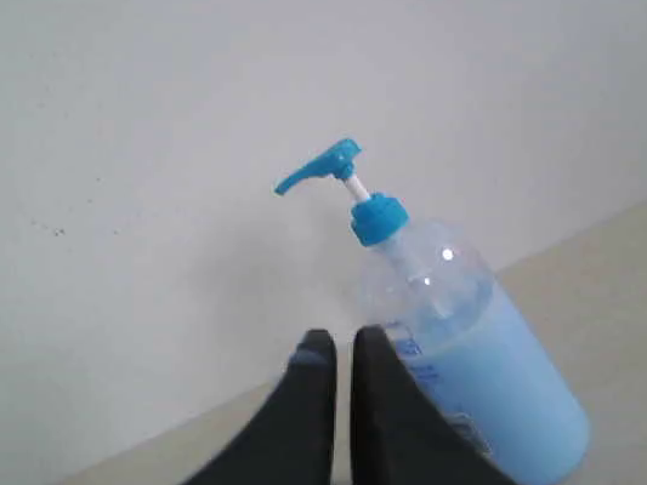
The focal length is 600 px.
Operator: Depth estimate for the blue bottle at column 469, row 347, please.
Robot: 34.0 centimeters.
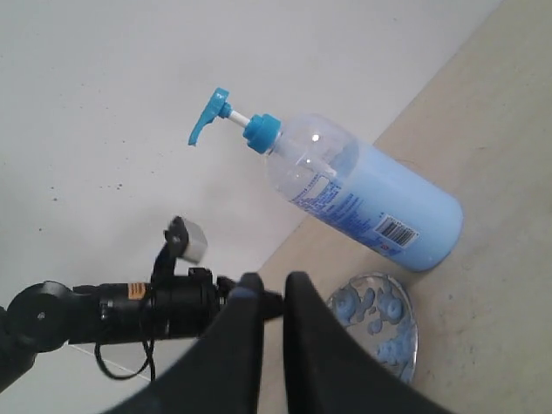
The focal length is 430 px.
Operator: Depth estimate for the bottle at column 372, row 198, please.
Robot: 38.0 centimeters.
